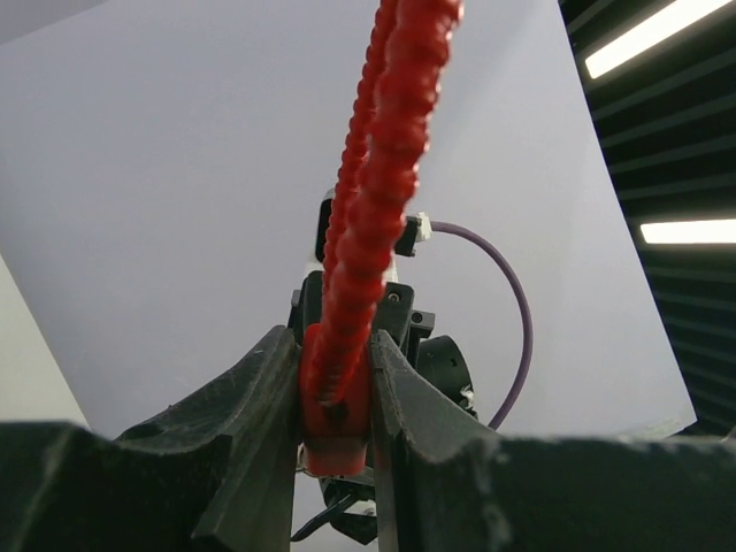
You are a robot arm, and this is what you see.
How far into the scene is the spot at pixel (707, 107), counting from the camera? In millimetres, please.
2041 mm
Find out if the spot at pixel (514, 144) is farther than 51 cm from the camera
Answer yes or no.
yes
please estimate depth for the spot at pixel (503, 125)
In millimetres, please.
839 mm
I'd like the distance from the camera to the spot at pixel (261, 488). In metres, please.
0.089 m
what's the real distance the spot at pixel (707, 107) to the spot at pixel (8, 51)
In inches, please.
92.3 in
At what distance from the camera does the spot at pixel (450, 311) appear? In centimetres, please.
84.9 cm
